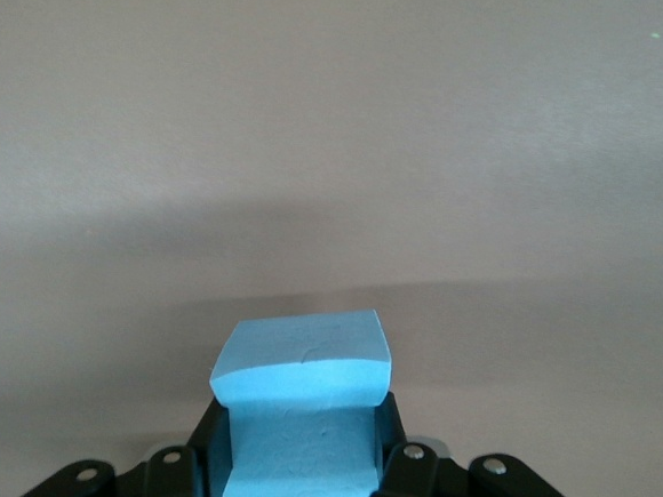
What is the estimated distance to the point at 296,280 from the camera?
0.268 meters

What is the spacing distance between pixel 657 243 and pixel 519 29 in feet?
0.463

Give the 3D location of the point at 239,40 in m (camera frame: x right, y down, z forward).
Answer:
(-0.052, -0.118, 0.251)

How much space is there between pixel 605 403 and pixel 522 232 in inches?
4.57

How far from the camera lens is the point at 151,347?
28.6 centimetres

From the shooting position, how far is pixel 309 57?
0.248 metres

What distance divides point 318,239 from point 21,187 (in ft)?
0.631

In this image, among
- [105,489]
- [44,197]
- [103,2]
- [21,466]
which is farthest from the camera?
[21,466]

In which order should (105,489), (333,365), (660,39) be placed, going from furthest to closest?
(660,39) → (333,365) → (105,489)

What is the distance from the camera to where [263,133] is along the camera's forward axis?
0.843 feet

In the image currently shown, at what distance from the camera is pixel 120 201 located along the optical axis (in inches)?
10.73

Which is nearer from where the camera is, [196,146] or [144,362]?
[196,146]

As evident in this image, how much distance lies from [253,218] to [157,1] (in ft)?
0.442

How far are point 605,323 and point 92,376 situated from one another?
0.324 m

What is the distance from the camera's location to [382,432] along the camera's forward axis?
12.9 cm

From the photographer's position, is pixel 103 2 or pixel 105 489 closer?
pixel 105 489

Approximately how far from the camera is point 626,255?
246mm

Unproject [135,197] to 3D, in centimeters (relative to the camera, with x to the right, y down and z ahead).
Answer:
(-12.0, -3.2, 27.1)

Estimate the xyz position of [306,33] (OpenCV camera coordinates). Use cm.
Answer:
(-1.4, -12.0, 24.6)

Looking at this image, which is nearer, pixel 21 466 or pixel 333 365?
pixel 333 365

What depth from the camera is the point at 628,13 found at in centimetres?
22.8

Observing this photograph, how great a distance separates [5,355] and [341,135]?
0.887 feet

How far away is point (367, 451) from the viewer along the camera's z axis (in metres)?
0.135
